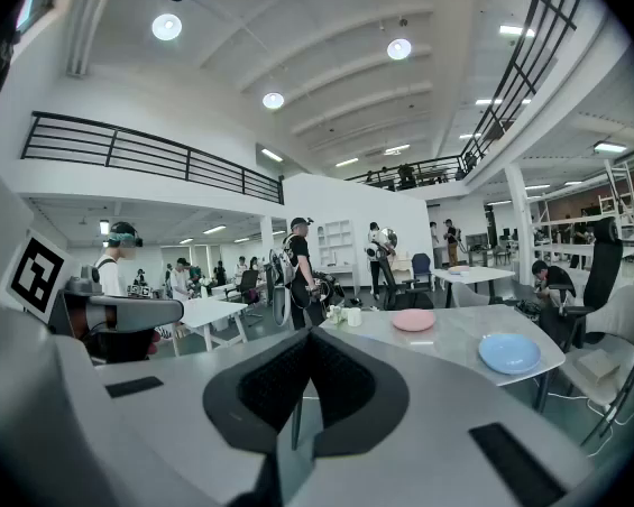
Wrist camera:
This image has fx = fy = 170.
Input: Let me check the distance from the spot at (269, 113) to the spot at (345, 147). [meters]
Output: It's about 3.934m.
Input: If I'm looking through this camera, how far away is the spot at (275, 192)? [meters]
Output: Around 5.331m.
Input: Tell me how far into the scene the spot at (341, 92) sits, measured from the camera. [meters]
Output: Roughly 4.315m from the viewpoint.
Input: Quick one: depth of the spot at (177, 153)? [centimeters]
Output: Roughly 251.5cm.
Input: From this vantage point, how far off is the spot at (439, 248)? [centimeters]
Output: Roughly 488.4cm.
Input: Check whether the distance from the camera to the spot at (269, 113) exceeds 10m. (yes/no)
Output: No
